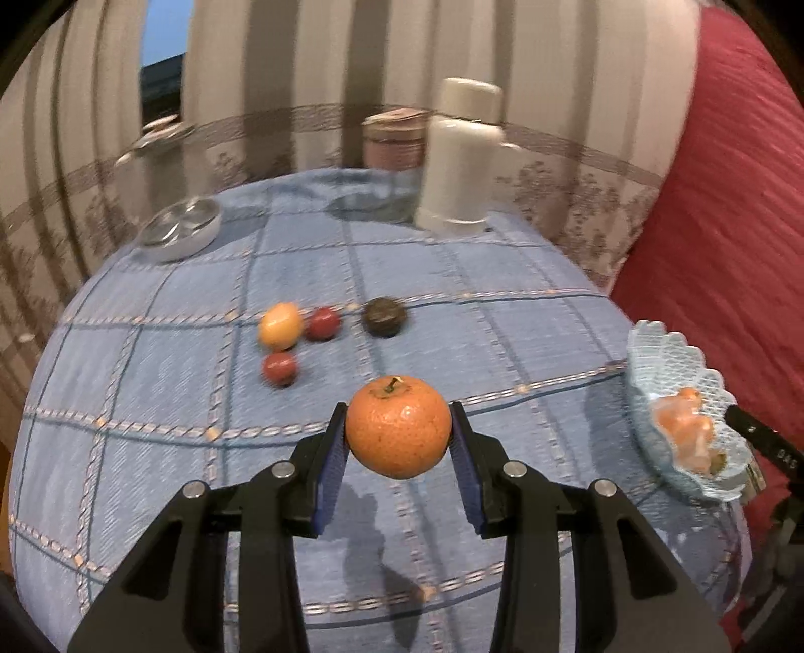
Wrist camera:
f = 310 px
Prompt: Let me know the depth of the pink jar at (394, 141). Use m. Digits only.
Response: 0.370

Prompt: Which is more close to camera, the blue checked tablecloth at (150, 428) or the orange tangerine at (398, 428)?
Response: orange tangerine

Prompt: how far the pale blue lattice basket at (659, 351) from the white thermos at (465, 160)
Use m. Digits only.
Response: 0.354

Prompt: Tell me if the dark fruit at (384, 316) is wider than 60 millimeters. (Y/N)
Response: N

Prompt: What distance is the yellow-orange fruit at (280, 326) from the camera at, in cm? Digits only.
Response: 24.5

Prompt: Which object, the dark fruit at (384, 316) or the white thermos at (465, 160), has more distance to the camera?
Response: white thermos

